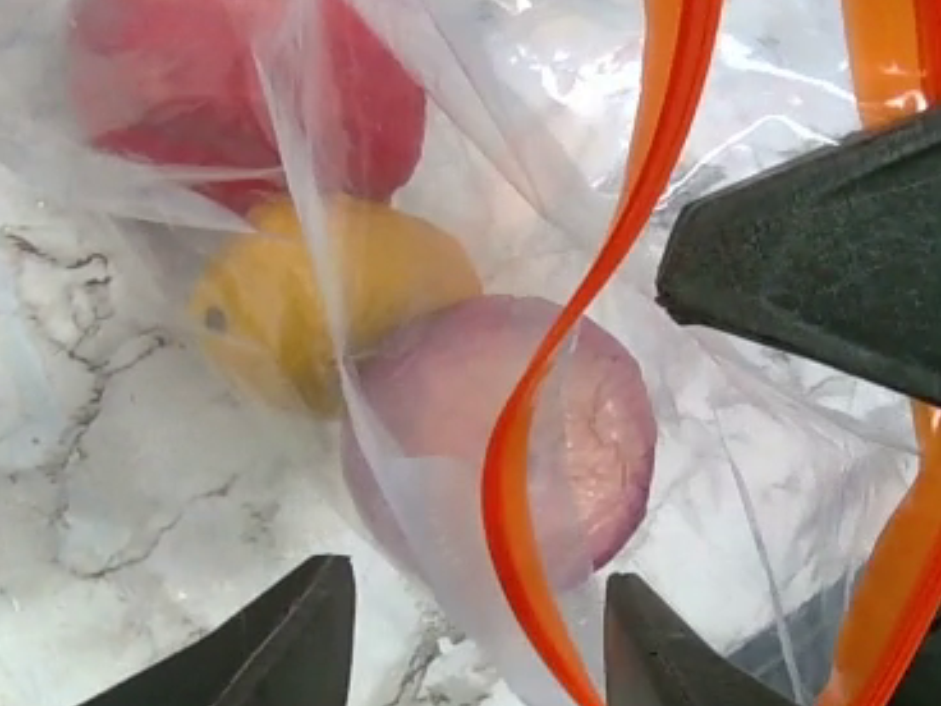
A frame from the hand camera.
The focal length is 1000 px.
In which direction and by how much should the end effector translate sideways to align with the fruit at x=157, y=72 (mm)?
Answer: 95 mm to the left
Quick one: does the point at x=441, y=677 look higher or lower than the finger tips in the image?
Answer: lower
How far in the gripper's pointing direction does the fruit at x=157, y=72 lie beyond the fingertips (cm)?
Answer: 18.8 cm
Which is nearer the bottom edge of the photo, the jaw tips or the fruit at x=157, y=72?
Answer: the jaw tips
